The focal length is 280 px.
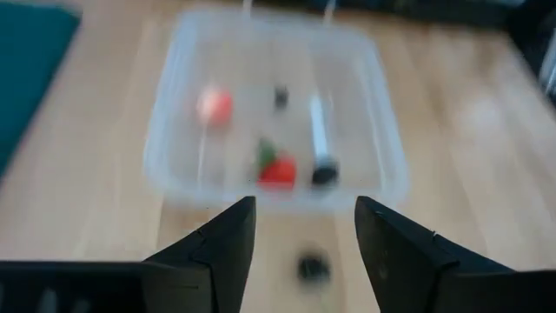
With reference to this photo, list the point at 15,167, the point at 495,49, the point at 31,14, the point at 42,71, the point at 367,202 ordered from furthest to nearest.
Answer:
1. the point at 495,49
2. the point at 31,14
3. the point at 42,71
4. the point at 15,167
5. the point at 367,202

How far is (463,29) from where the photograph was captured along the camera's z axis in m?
0.41

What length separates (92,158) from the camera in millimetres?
231

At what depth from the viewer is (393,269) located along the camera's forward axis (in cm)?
7.6

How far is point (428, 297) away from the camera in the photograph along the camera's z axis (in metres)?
0.06

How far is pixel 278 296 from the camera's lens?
0.679 ft

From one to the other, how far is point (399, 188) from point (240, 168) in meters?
0.13

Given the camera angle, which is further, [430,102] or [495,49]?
[495,49]

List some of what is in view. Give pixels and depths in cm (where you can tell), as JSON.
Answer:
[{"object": "pink round fruit", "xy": [214, 106], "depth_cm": 23.8}, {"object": "red berry", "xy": [278, 169], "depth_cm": 22.0}, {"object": "dark berry", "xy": [310, 266], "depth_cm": 21.2}, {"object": "clear tupperware", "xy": [174, 156]}]

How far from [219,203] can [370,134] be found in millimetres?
168

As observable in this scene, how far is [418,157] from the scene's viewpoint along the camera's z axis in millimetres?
288

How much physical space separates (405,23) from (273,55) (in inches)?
9.51

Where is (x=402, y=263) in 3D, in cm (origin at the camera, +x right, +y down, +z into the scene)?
(3.1, 2.7, 7.2)

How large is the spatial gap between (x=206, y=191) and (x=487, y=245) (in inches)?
10.15

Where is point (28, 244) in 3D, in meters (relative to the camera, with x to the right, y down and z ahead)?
(-0.176, 0.059, 0.194)

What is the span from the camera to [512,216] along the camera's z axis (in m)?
0.28

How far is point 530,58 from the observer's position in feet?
1.31

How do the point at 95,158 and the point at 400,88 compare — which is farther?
the point at 400,88
